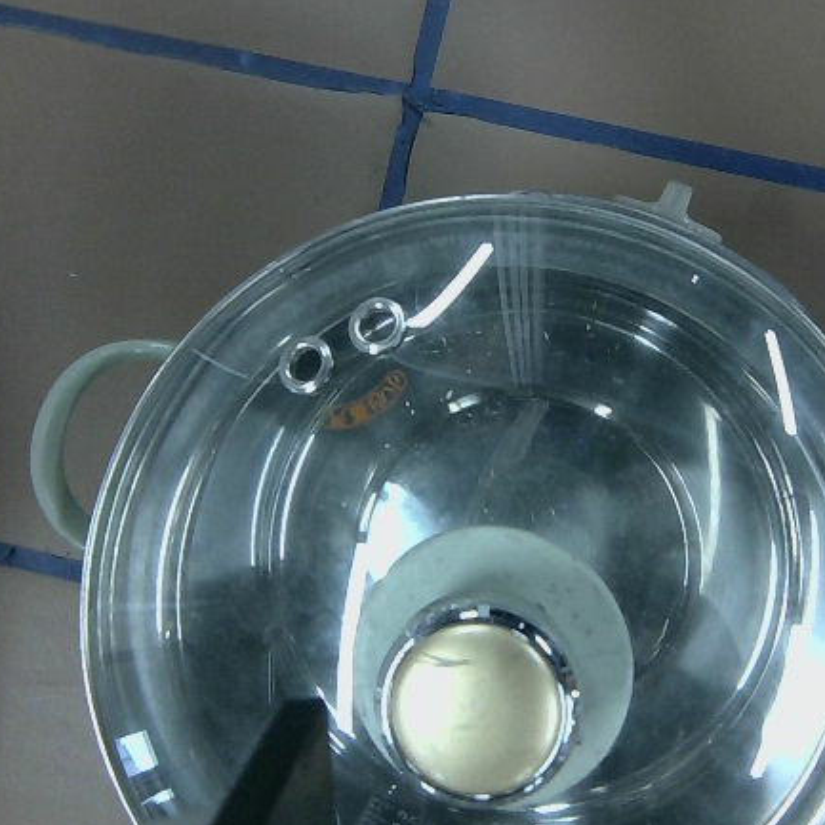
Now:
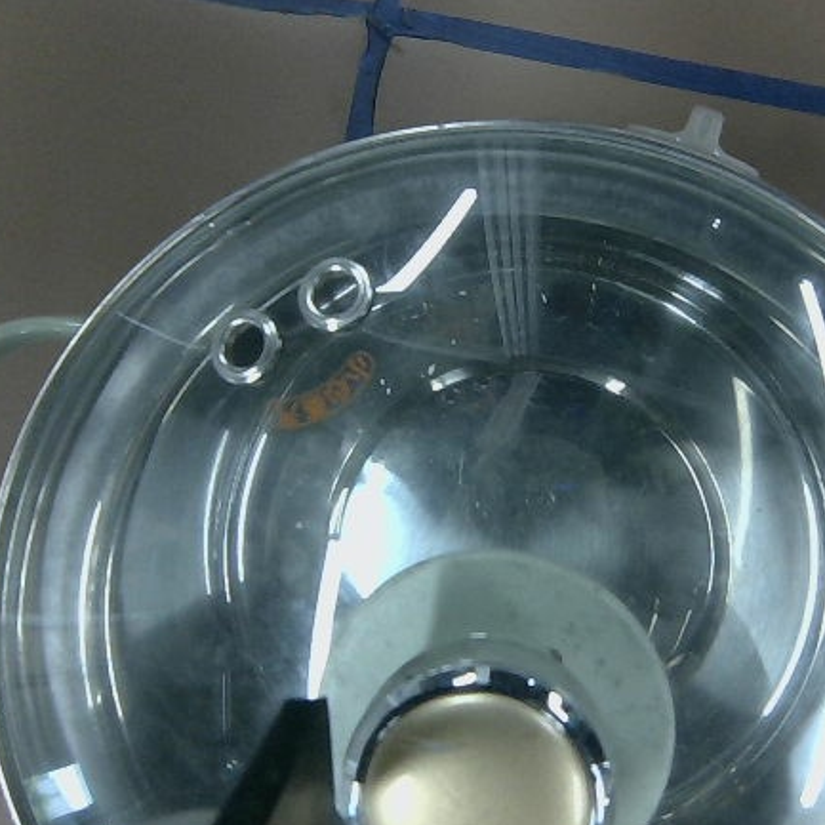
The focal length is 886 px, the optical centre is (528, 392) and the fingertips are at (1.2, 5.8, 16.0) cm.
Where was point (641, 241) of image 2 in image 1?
[622, 290]
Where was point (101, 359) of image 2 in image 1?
[188, 373]
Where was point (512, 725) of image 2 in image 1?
[504, 649]
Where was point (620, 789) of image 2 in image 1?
[587, 717]
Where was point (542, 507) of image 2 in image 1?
[541, 515]
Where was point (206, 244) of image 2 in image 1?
[276, 284]
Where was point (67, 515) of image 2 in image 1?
[153, 500]
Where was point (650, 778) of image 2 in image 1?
[613, 707]
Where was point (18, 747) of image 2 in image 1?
[109, 713]
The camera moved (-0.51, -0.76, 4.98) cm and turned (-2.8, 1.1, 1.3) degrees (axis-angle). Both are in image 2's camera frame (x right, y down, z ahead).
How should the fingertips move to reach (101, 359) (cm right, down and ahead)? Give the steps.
Same point in image 1: (188, 373)
Lens distortion: small
With the camera's turn undone = (188, 373) rotated by (2.8, -1.1, -1.3) degrees = (167, 337)
Shift in x = 167 - 101 = 66 px
Pixels from centre = 167 - 528 = -361 px
Depth = (focal length × move right - pixels from centre × move ahead) / shift = (886 × (-0.51) - (-361) × 4.98) / 66 = (-451.86 - (-1797.78)) / 66 = 1345.92 / 66 = 20.4 cm
Right of the camera = (x - centre x) × depth / focal length = (101 - 528) × 20.4 / 886 = -9.8 cm
Down from the camera = (y - centre y) × depth / focal length = (359 - 392) × 20.4 / 886 = -0.8 cm
Offset = (right, down, depth) - fingertips = (-9.8, -0.8, 20.4) - (1.2, 5.8, 16.0) = (-11.0, -6.6, 4.4) cm
Between the fingers? no
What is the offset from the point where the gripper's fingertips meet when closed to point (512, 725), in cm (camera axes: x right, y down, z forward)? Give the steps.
Same point in image 1: (504, 649)
Lens distortion: small
With the camera's turn undone = (504, 649) rotated by (2.8, -1.1, -1.3) degrees = (493, 603)
Shift in y = 603 - 725 = -122 px
Pixels from centre = 603 - 392 = 211 px
Depth = (focal length × move down - pixels from centre × move ahead) / shift = (886 × (-0.76) - 211 × 4.98) / (-122) = (-673.36 - 1050.78) / (-122) = -1724.14 / (-122) = 14.1 cm
Right of the camera = (x - centre x) × depth / focal length = (512 - 528) × 14.1 / 886 = -0.3 cm
Down from the camera = (y - centre y) × depth / focal length = (725 - 392) × 14.1 / 886 = 5.3 cm
Offset = (right, down, depth) - fingertips = (-0.3, 5.3, 14.1) - (1.2, 5.8, 16.0) = (-1.5, -0.5, -1.9) cm
Between the fingers? yes
